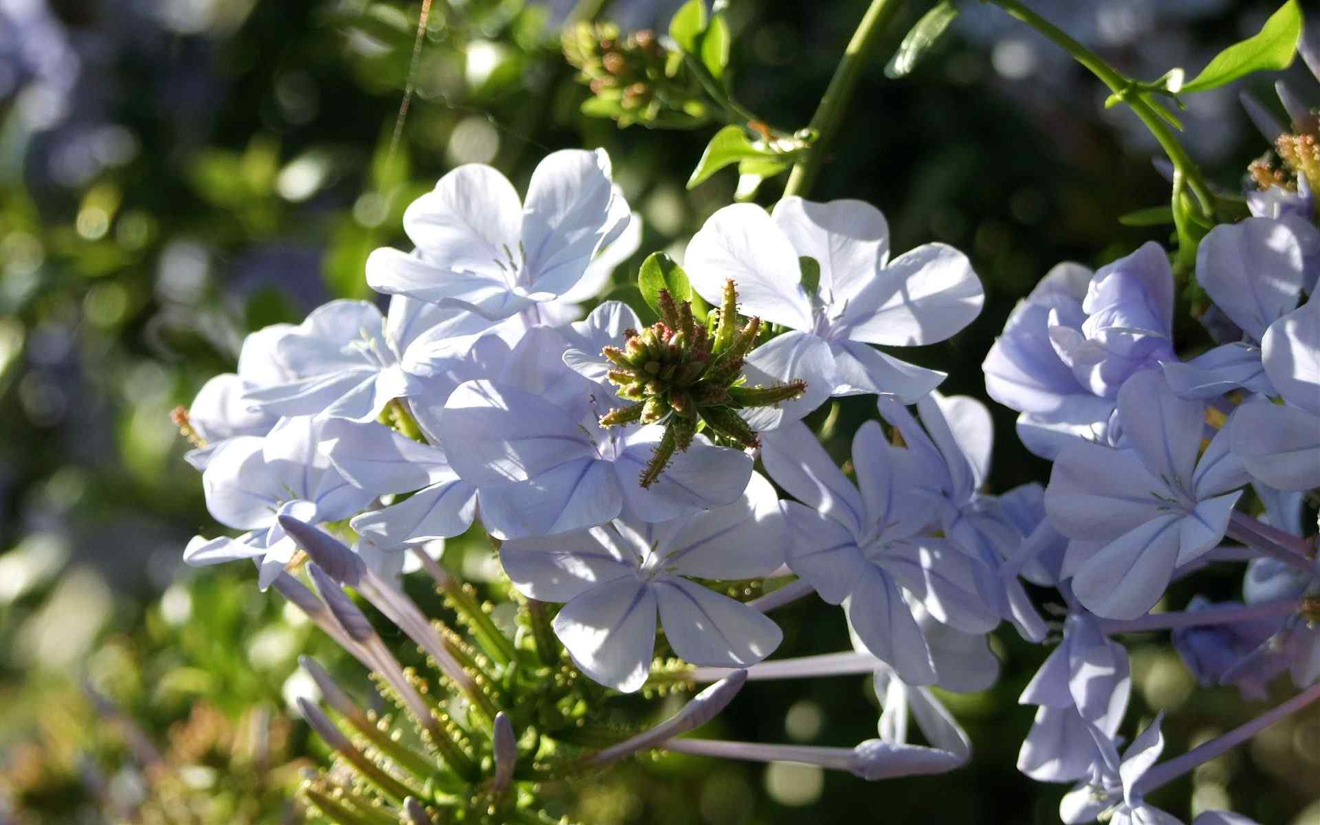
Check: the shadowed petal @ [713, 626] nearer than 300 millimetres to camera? yes
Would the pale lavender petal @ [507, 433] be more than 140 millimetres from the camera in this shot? yes
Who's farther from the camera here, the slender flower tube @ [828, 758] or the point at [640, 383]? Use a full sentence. Of the pair the slender flower tube @ [828, 758] and the point at [640, 383], the one farther out is the slender flower tube @ [828, 758].
